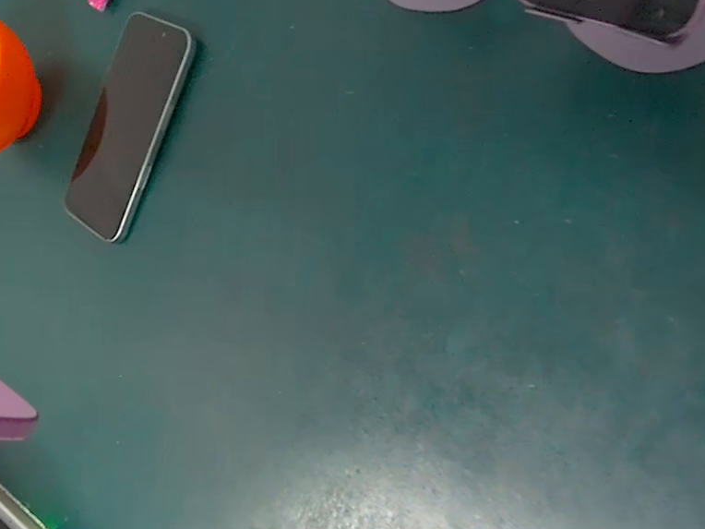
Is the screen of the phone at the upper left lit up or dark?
The phone's screen is dark.
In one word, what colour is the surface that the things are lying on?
Green
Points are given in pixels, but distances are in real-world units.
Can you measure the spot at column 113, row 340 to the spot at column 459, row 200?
approx. 10 inches
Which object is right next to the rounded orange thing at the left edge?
A phone
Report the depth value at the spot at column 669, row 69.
approx. 11 inches
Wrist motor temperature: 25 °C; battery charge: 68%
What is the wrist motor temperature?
25 °C
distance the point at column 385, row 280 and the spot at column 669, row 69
approx. 6 inches
